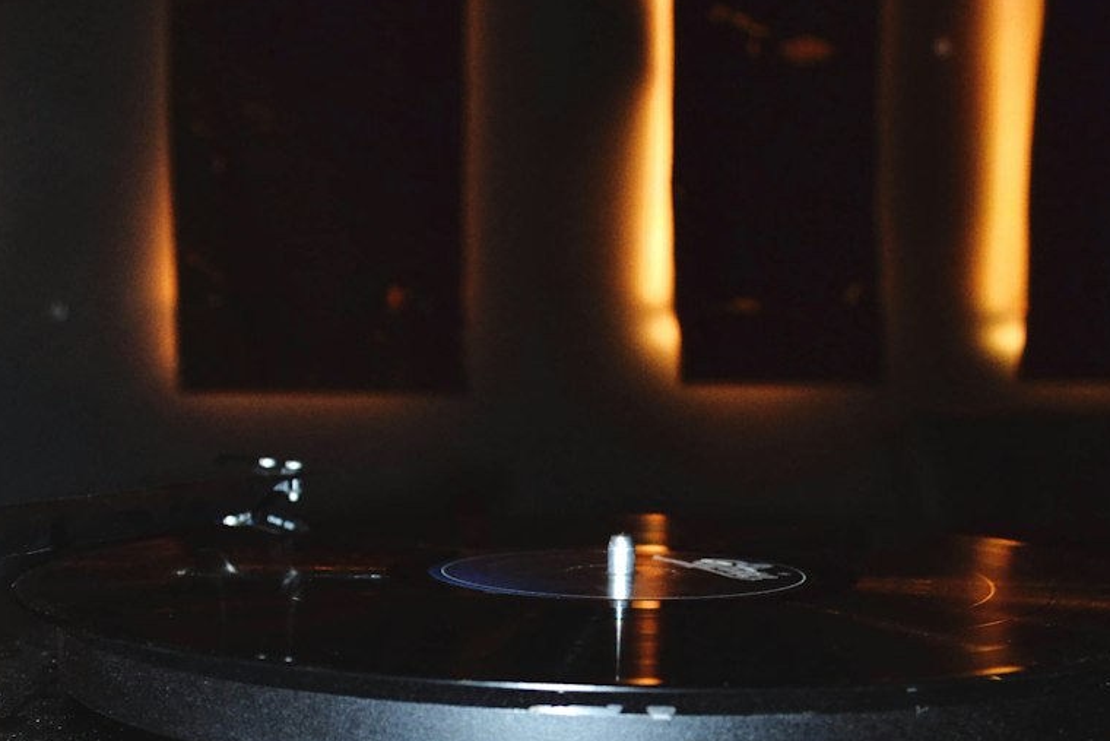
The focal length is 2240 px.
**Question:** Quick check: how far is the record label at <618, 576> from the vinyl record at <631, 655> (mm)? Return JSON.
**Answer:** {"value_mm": 119}

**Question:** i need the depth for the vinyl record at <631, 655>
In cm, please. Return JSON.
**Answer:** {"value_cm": 51.0}

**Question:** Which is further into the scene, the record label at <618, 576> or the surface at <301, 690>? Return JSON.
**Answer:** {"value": "record label at <618, 576>"}

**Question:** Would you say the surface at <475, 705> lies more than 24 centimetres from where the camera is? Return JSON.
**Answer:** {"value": true}

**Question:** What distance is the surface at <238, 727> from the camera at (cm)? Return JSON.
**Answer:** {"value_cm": 49.5}

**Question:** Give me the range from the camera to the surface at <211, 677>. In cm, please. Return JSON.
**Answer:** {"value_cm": 49.9}

